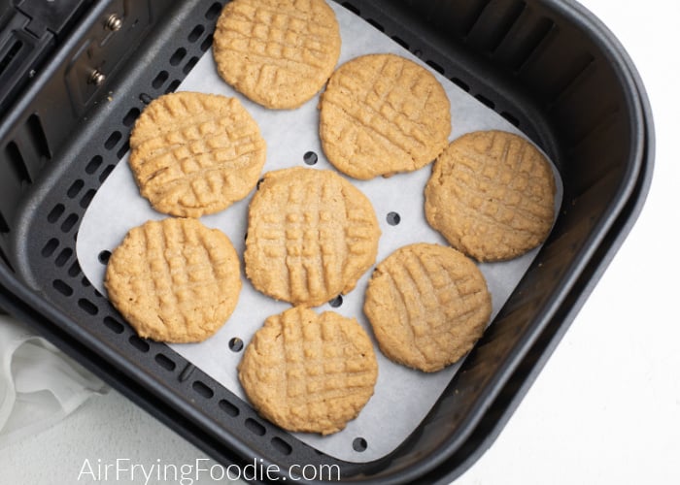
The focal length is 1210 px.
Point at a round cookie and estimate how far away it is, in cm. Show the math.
Location: (309, 236)
Edges: (285, 300), (332, 172)
Span in pixels = √((332 - 285)² + (300 - 172)²) = 136 px
Actual span ≈ 6.1 cm
Distance = focal length · actual span / span in pixels = 1210 · 6.1 / 136 = 54.3 cm
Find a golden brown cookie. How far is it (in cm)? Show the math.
Location: (309, 371)
Edges: (239, 370), (377, 371)
Span in pixels = √((377 - 239)² + (371 - 370)²) = 138 px
Actual span ≈ 6.0 cm
Distance = focal length · actual span / span in pixels = 1210 · 6.0 / 138 = 52.6 cm
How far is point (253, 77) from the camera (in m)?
0.557
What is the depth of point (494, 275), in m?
0.555
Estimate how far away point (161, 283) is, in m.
0.529
